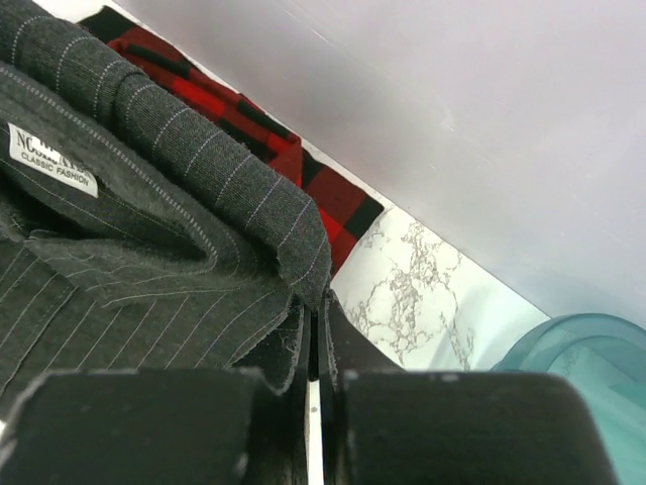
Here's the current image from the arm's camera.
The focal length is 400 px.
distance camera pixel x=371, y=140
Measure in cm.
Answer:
28.0 cm
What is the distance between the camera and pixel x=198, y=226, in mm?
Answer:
117 mm
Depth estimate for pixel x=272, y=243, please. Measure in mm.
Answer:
121 mm
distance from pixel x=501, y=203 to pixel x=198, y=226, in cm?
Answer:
21.1 cm
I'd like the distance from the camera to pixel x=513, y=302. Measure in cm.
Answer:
34.1 cm
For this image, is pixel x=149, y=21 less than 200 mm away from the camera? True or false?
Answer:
false
